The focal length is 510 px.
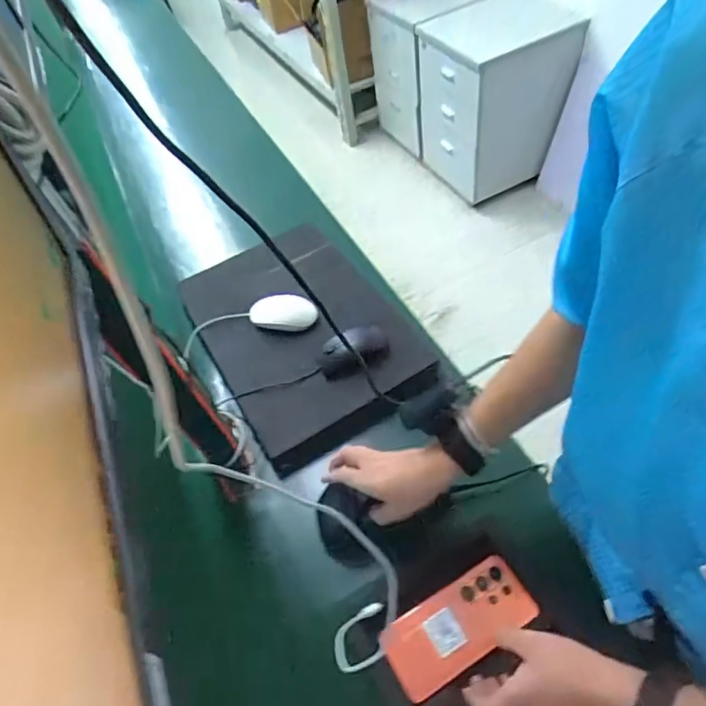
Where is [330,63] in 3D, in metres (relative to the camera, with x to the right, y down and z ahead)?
(-0.103, -1.346, 2.382)

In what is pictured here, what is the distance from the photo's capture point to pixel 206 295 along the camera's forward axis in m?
0.927

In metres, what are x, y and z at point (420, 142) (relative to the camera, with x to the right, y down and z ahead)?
(0.303, -0.942, 2.293)

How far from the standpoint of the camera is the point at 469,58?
2.298 metres

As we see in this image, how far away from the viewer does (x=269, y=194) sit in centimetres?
117.6

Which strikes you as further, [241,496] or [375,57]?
[375,57]

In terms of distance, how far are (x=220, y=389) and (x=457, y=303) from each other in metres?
1.101

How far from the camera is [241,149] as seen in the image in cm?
106.6

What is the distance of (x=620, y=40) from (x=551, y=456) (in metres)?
1.682

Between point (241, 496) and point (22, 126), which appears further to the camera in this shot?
point (241, 496)

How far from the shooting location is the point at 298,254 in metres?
0.939

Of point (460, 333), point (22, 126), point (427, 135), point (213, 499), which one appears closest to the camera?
point (22, 126)

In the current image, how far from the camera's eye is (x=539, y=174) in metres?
2.096

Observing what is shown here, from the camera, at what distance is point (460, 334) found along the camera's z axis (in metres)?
1.702

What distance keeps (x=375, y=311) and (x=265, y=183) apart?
53.2 centimetres

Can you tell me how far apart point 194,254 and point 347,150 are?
147.7 centimetres

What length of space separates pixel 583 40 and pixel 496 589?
77.43 inches

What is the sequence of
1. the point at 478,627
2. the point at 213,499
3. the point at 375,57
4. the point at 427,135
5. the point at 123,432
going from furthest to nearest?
the point at 427,135
the point at 375,57
the point at 213,499
the point at 123,432
the point at 478,627

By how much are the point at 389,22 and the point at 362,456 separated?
1859 mm

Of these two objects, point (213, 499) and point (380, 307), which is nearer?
point (213, 499)

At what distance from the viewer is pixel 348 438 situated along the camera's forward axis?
2.478ft

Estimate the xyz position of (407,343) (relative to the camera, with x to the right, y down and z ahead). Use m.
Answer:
(0.085, -0.016, 0.802)

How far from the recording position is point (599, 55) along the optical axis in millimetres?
1785
